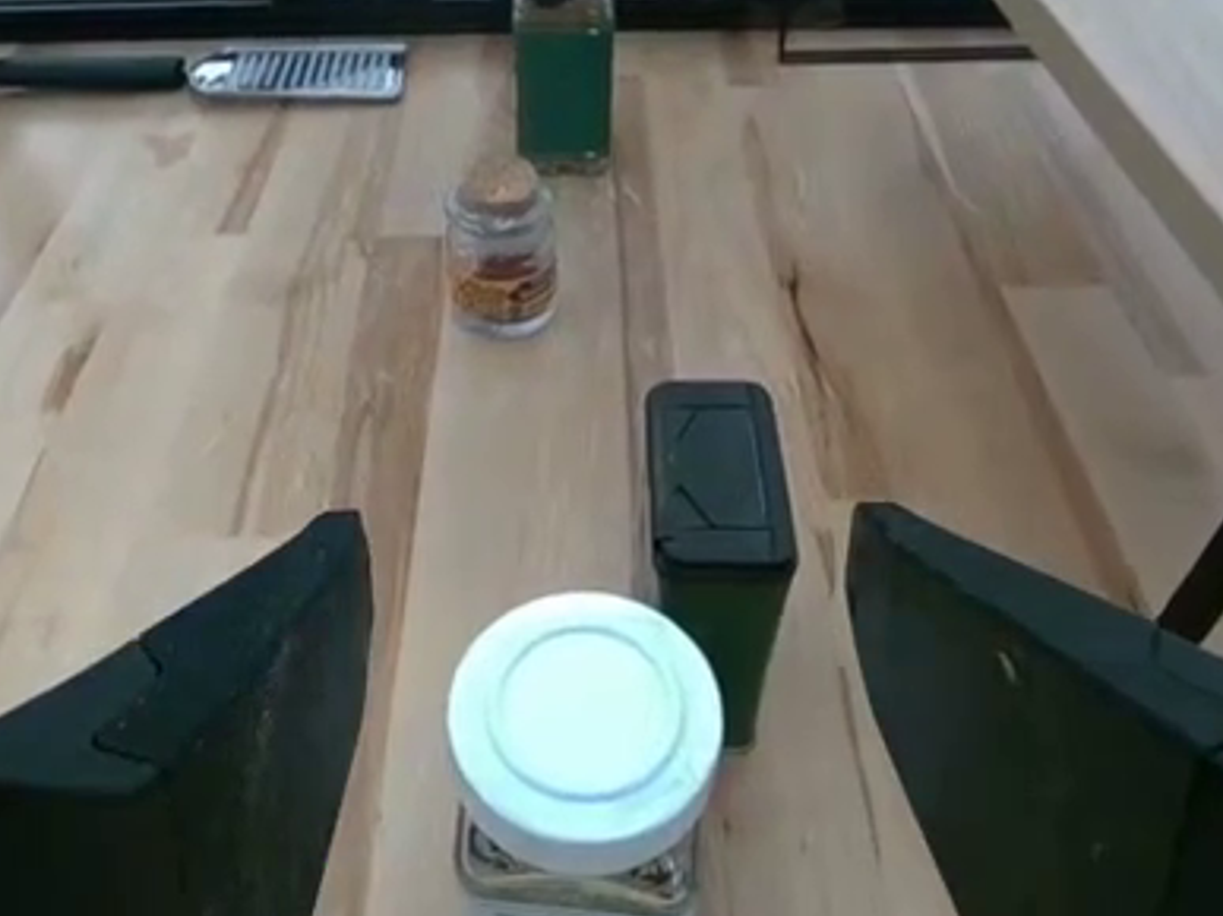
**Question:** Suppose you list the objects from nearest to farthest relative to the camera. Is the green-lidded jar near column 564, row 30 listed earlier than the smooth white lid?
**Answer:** no

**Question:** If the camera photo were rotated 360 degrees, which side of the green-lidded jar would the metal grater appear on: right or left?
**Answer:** left

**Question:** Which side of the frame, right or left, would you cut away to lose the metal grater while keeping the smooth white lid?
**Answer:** left

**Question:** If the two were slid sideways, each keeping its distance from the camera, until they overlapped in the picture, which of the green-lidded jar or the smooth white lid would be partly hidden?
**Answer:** the green-lidded jar

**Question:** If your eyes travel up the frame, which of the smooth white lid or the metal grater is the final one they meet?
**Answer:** the metal grater

